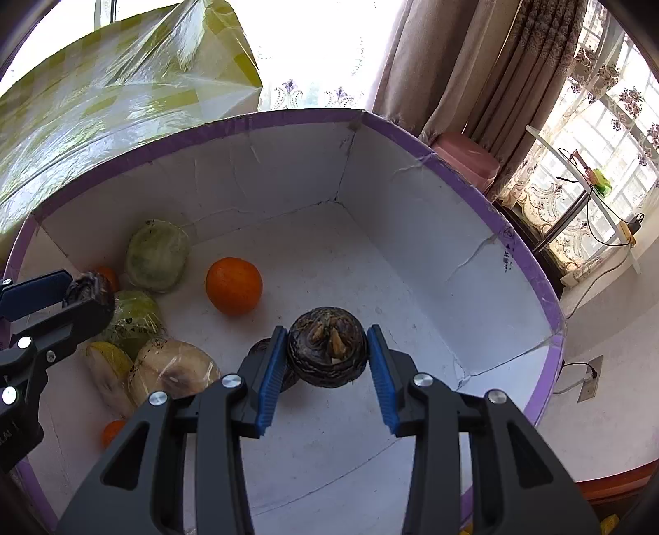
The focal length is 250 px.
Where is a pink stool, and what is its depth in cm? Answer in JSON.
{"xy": [479, 168], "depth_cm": 77.6}
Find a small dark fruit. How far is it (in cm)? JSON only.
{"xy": [328, 353], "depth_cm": 10.5}
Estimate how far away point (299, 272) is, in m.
0.227
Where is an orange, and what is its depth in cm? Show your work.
Location: (234, 284)
Opposite edges: (234, 257), (234, 315)
Size in pixels = 315 - 257 = 58 px
Actual size ≈ 4.3 cm
Distance from the camera = focal length · actual size / size in pixels = 250 · 4.3 / 58 = 18.5 cm
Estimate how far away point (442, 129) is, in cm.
82.6
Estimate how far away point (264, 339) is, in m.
0.174
